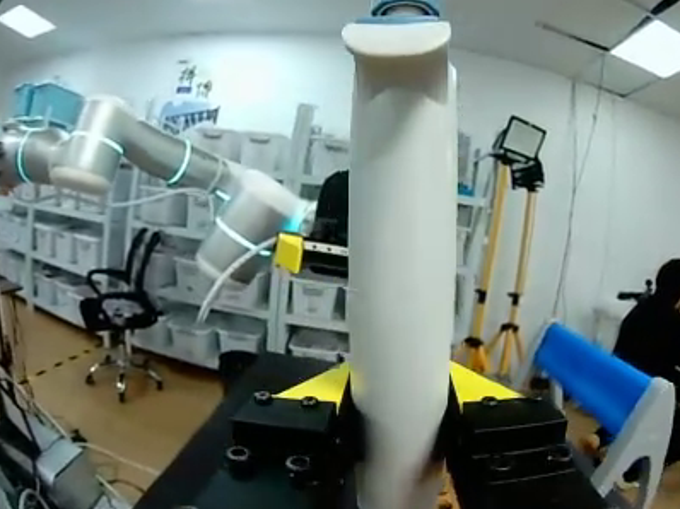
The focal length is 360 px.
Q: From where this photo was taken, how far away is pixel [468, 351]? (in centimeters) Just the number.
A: 194.7
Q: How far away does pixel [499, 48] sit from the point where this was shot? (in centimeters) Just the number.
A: 225.5
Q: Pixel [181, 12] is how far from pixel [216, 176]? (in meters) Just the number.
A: 2.623
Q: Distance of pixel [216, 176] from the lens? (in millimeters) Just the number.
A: 740
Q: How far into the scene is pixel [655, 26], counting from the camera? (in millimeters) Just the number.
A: 1206
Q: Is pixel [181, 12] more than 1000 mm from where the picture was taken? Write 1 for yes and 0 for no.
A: 1
